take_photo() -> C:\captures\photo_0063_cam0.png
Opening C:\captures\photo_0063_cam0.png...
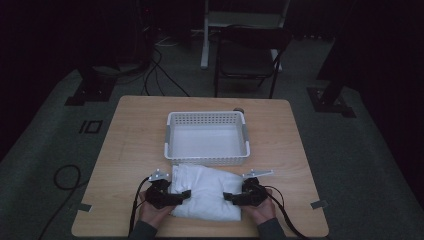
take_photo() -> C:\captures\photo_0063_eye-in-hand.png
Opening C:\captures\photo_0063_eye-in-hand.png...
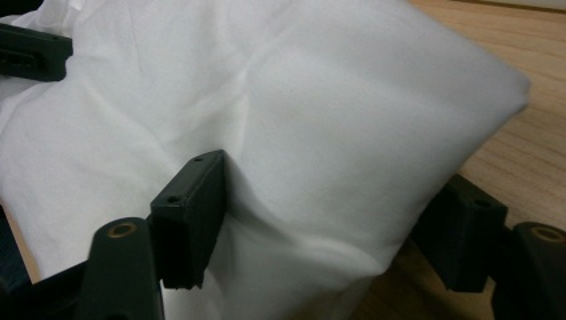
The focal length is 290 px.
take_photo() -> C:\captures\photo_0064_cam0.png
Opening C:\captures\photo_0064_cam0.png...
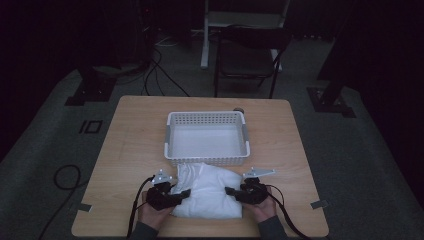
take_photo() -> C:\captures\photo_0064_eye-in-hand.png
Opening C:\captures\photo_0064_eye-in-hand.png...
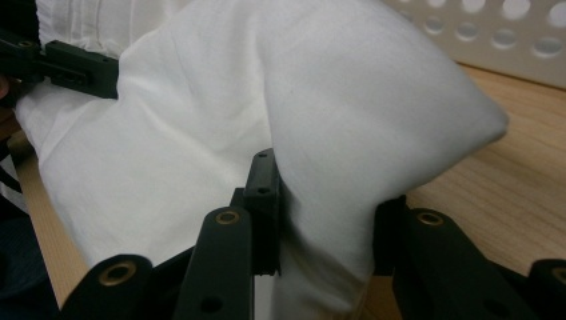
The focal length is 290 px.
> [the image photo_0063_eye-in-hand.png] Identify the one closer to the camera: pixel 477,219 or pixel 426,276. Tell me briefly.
It looks like pixel 477,219 is nearer.
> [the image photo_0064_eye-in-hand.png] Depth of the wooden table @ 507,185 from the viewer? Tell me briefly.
116 mm, roughly.
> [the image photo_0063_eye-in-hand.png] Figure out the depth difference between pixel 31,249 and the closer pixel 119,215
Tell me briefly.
Looks like 27 mm.
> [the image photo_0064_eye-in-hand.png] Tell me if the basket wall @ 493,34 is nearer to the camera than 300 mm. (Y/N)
Y
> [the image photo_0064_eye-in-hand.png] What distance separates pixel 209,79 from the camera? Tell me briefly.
Somewhere near 113 mm.
